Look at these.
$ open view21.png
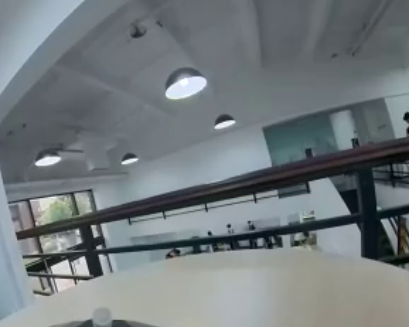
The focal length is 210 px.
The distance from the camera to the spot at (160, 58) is 4.37 m.
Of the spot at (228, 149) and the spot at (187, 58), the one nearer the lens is the spot at (187, 58).
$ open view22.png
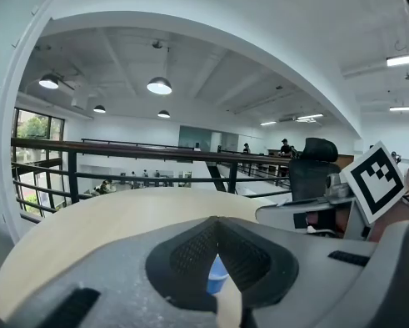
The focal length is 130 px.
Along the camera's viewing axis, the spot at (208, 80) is 4.28 m out.
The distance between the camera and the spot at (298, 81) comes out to 1.34 m.
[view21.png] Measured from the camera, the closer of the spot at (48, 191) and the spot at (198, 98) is the spot at (48, 191).
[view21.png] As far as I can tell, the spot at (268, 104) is 6.61 m from the camera.
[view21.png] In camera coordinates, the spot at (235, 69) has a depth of 5.96 m.
